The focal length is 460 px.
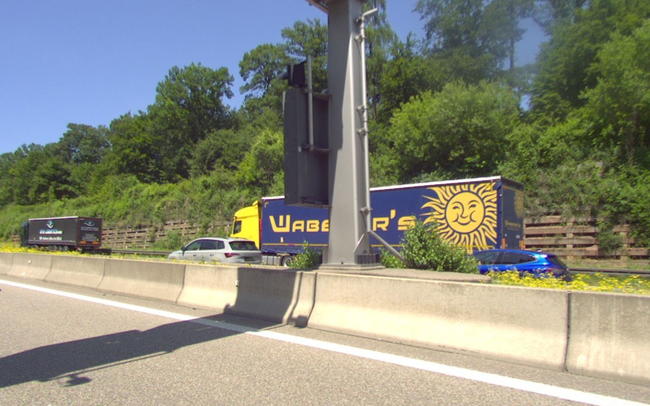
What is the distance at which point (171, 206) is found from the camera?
50.9 m

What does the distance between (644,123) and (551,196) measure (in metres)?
11.7

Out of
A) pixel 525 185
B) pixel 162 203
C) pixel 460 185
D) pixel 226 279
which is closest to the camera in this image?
pixel 226 279

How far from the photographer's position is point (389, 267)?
7.97m

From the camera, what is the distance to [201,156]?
249 ft

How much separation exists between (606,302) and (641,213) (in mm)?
22998

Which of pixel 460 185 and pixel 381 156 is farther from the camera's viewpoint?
pixel 381 156

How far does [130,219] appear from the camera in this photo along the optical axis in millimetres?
55609

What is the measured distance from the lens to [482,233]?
1840 centimetres

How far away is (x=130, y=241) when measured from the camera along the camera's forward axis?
2133 inches

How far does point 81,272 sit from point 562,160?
25939 mm

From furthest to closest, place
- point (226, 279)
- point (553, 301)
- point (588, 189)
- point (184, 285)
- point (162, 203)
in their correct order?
point (162, 203) > point (588, 189) > point (184, 285) > point (226, 279) > point (553, 301)

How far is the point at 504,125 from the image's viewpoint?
30025mm

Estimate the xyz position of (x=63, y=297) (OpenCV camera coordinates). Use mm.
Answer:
(-6034, 2120, 10262)

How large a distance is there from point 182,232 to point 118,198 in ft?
56.9

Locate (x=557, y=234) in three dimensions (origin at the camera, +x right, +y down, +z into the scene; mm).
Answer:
(8959, 1218, 18627)

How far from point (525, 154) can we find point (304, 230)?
14383mm

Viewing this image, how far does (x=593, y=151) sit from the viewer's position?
88.4ft

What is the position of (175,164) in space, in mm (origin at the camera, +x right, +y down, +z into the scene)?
(-25039, -6320, 76608)

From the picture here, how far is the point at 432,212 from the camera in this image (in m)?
7.99

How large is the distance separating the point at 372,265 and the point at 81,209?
225ft

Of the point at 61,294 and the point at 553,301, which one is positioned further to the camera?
the point at 61,294

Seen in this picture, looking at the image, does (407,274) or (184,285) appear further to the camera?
(184,285)
